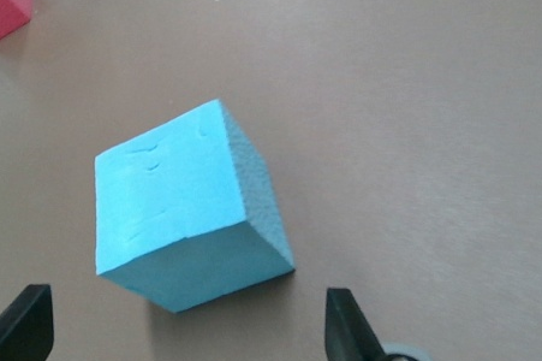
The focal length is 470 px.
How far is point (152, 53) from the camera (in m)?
0.333
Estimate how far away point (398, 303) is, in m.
0.183
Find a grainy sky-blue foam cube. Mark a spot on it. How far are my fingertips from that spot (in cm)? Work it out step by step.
Where the fingertips would meet: at (193, 297), depth ≈ 16.4 cm
Grainy sky-blue foam cube: at (190, 231), depth ≈ 16.9 cm
Forward = object depth − fingertip depth = 16.9 − 16.4 = 0.5 cm
Right of the fingertips ≈ -0.1 cm
Down from the fingertips ≈ -2.2 cm
Distance = √(forward² + right² + down²) = √(0.5² + (-0.1)² + (-2.2)²) = 2.3 cm
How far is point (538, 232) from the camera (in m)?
0.176
